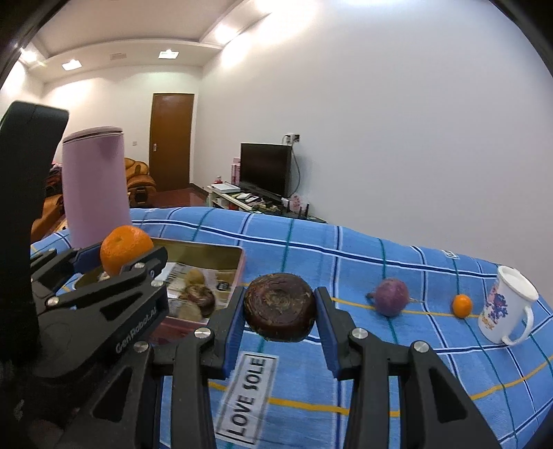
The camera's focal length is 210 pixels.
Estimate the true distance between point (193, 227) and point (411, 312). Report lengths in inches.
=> My estimate is 15.1 in.
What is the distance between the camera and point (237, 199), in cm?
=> It's 196.2 cm away.
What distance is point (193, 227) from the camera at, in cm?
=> That's 35.6 cm.
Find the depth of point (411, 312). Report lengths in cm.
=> The camera is 25.5 cm from point (411, 312).
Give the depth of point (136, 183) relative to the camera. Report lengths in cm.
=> Depth: 261.1 cm.
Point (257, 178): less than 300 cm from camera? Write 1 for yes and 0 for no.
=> 1
